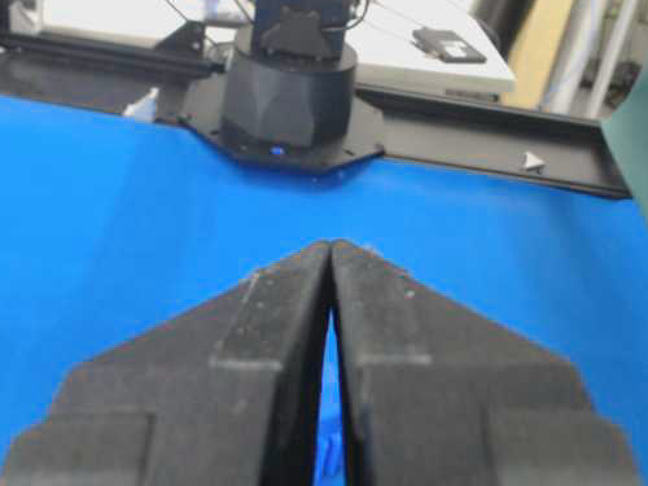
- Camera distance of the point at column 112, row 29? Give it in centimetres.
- It's about 101.8 centimetres away.
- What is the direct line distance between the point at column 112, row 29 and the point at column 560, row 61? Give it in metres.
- 1.785 metres
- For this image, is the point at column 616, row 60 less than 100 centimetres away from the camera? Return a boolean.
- False
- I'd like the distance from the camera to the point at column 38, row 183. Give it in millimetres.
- The point at column 38, row 183 sits about 693 millimetres away.
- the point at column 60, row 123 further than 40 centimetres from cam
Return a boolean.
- True
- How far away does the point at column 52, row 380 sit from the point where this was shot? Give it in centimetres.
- Its depth is about 51.2 centimetres.
